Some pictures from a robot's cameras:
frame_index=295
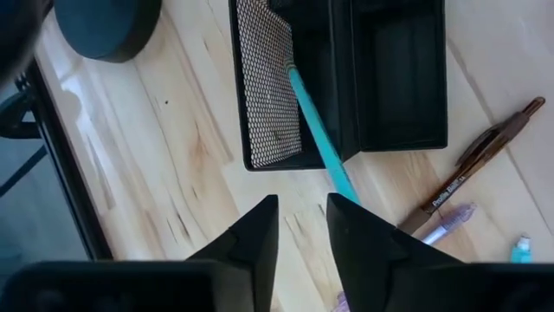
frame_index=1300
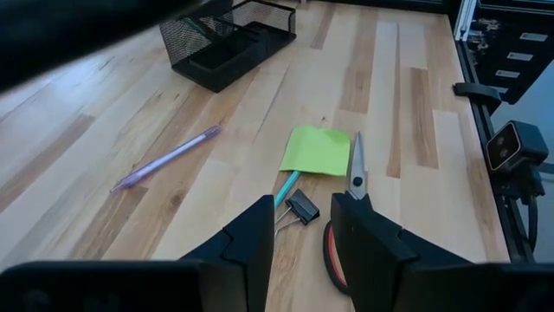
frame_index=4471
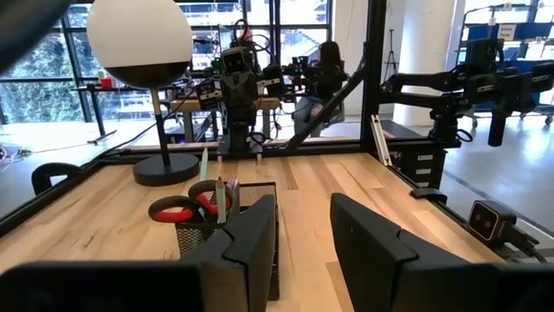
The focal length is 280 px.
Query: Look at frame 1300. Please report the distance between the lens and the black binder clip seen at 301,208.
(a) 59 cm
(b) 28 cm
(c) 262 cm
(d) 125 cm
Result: b
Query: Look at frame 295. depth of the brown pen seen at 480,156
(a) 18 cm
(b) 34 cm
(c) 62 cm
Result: a
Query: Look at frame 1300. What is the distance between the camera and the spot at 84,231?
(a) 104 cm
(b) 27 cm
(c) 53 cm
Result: b
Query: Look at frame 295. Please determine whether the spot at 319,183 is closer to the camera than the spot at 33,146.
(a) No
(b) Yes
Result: b
